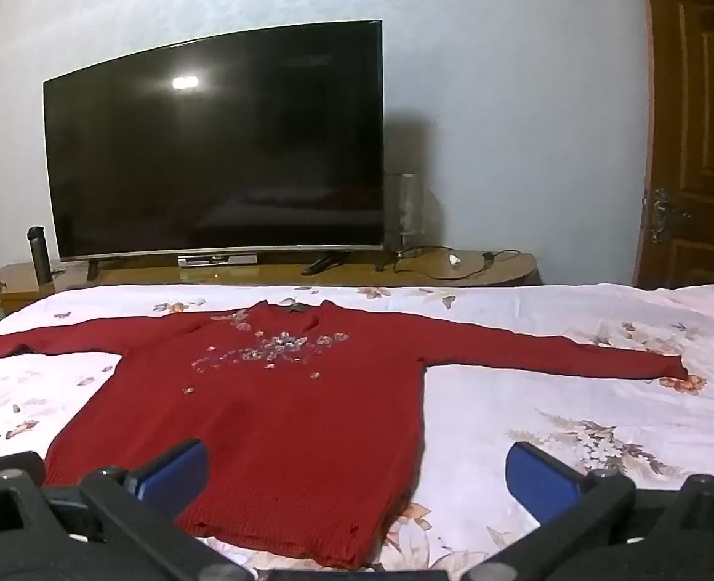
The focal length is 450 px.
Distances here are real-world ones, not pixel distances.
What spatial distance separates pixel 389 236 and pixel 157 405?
3.517 ft

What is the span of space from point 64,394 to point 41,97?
166.1cm

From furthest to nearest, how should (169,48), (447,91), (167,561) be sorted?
1. (447,91)
2. (169,48)
3. (167,561)

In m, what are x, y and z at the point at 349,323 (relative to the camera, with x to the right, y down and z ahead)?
(-0.011, 0.052, 0.726)

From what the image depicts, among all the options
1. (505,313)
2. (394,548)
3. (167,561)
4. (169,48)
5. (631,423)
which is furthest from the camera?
(169,48)

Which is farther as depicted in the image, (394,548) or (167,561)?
(394,548)

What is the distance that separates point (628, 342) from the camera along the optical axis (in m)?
0.638

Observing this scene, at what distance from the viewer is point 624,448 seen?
1.273 feet

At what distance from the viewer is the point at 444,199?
1575mm

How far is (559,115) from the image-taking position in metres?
1.442

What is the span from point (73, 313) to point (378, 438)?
2.346 ft

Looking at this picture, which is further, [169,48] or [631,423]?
[169,48]

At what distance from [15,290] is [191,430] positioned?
1.399 meters

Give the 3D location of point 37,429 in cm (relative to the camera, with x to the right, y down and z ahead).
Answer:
(-39.7, 16.0, 44.7)

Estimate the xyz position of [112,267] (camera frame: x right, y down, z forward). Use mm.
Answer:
(-884, -100, 1496)

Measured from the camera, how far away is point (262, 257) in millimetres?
1428

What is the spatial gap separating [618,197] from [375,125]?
958 millimetres

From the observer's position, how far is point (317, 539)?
0.309 m

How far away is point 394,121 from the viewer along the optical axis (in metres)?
1.504

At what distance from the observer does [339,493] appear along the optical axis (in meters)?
0.357

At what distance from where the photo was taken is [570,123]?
4.737ft

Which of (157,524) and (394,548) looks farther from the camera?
(394,548)

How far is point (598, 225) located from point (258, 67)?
1293 millimetres
